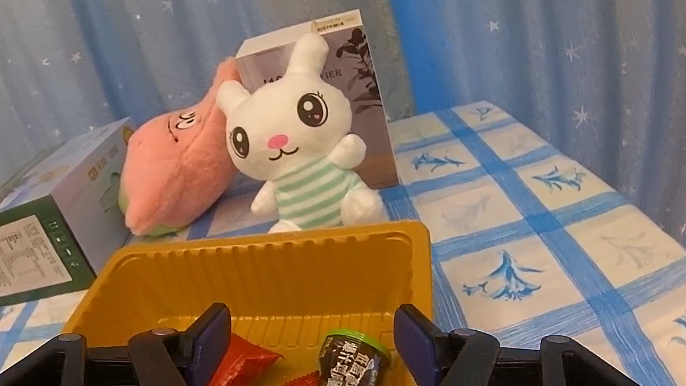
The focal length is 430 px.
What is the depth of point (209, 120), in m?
0.457
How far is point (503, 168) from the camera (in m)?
0.433
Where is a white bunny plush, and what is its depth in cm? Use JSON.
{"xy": [289, 139], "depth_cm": 36.2}
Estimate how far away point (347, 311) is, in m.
0.320
